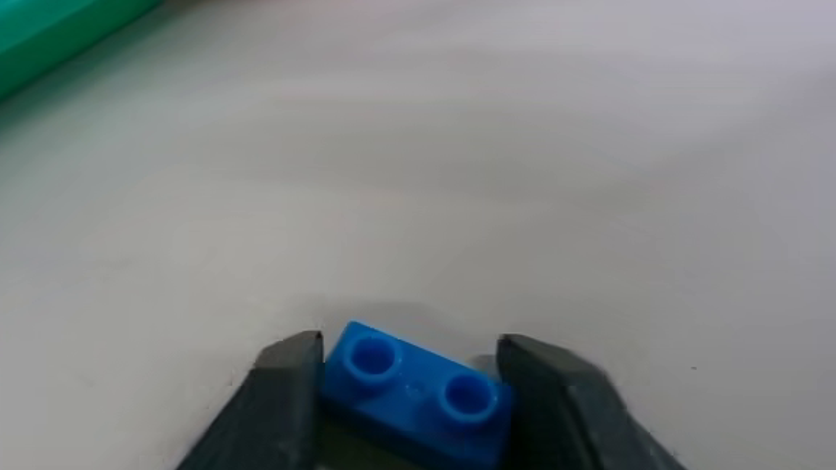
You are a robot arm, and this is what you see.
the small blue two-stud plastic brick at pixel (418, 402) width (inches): 0.7
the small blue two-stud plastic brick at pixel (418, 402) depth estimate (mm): 95
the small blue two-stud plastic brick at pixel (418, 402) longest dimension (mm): 34
